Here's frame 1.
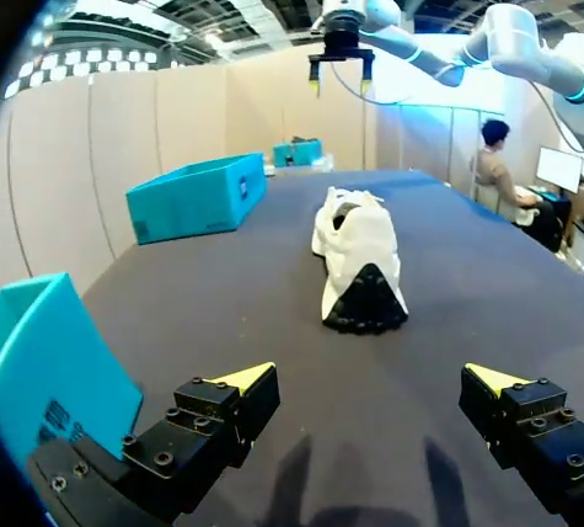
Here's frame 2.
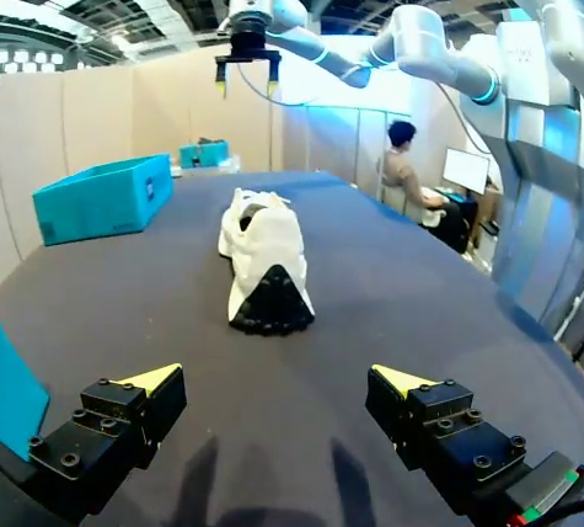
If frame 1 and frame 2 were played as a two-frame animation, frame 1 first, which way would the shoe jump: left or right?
Left
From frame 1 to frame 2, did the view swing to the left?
No
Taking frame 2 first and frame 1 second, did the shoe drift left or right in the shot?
Right
